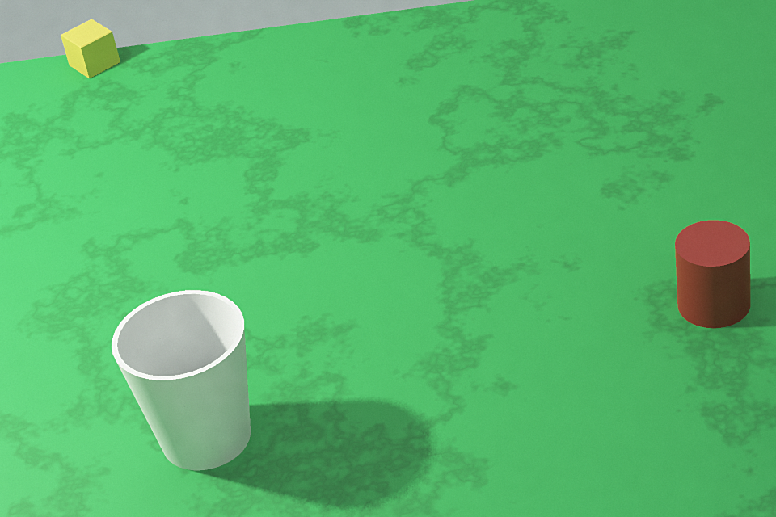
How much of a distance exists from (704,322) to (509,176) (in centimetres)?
19.6

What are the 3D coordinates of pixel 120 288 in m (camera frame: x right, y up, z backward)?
(-0.169, -0.019, -1.156)

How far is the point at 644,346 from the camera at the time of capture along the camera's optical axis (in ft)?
3.445

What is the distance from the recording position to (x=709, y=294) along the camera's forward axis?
1039 mm

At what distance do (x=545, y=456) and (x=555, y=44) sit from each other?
41.1 cm

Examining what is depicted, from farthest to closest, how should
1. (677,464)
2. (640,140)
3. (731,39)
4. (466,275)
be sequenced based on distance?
1. (731,39)
2. (640,140)
3. (466,275)
4. (677,464)

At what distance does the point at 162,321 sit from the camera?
1022 mm

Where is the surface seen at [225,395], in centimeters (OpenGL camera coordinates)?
(-8.8, -7.4, -98.7)

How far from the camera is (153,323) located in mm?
1019

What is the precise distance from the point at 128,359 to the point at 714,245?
337mm

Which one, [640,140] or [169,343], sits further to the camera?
[640,140]

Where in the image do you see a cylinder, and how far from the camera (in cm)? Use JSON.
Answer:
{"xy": [713, 273], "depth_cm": 102.8}

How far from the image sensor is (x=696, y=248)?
104.0 centimetres

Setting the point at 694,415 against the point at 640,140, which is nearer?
the point at 694,415

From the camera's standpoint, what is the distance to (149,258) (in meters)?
1.176

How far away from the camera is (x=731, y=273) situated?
1.030 meters

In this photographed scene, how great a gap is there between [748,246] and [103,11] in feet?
7.268

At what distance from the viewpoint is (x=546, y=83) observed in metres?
1.271
